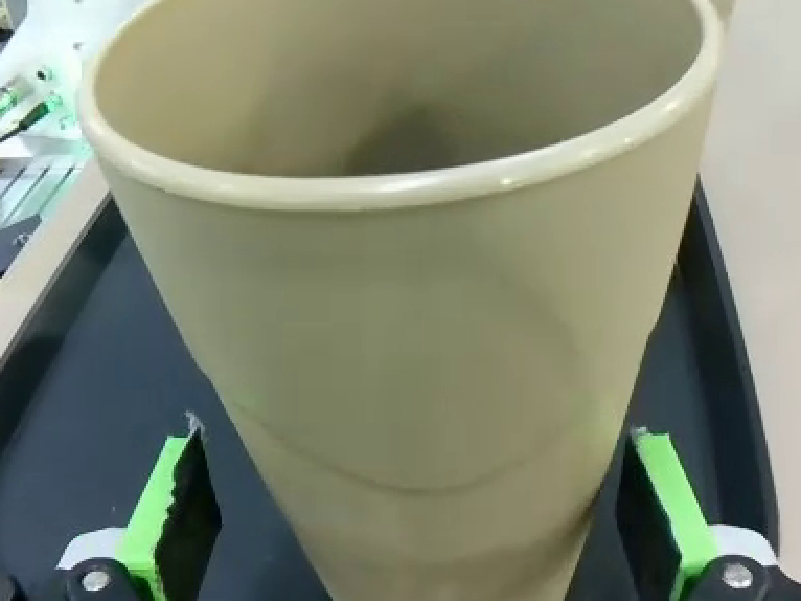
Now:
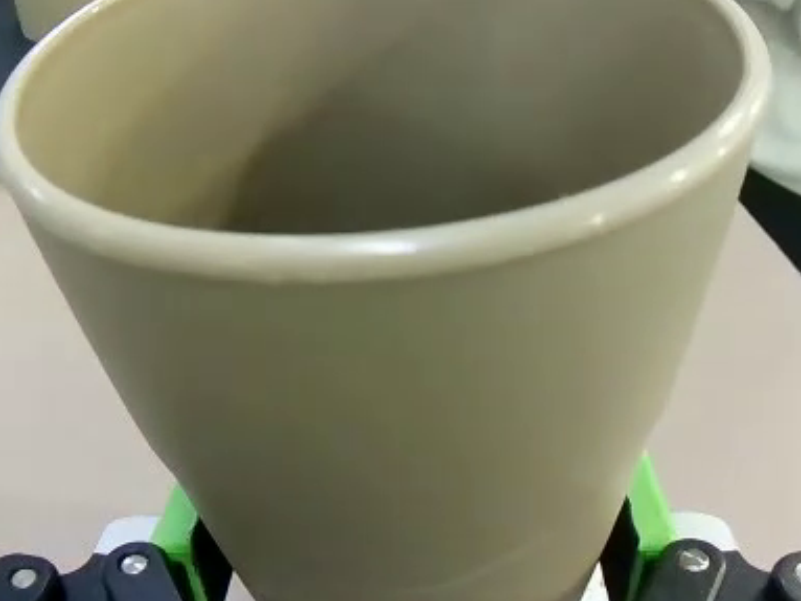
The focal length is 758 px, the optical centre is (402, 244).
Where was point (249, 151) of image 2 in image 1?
moved
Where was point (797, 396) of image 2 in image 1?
out of view
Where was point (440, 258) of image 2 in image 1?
moved
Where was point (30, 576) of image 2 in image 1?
on the gripper
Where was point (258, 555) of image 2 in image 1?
on the gripper
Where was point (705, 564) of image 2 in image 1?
on the gripper
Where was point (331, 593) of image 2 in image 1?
on the gripper
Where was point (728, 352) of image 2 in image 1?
out of view
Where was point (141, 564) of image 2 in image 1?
on the gripper
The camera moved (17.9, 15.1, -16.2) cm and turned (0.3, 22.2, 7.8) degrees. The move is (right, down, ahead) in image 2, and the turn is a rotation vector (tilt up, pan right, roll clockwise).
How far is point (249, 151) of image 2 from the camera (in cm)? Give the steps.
Match in image 1: it moved, so can't triangulate
Depth ≈ 11.4 cm
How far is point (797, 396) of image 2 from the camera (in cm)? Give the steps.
Match in image 1: out of view, so can't triangulate
Depth ≈ 25.3 cm
